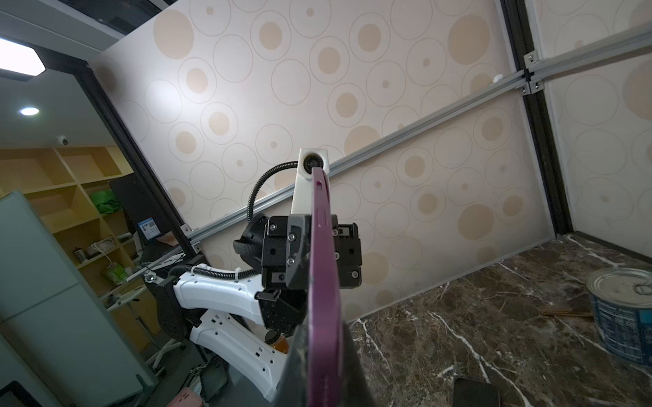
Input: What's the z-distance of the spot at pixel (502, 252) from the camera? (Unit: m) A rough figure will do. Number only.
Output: 0.73
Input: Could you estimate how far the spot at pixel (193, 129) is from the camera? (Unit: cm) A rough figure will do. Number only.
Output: 65
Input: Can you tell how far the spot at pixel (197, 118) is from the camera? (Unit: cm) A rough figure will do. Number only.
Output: 64
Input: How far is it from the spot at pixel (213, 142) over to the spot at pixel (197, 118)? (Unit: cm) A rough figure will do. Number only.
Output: 7
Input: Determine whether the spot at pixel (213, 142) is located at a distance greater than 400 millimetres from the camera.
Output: Yes.
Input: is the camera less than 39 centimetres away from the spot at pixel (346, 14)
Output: No.
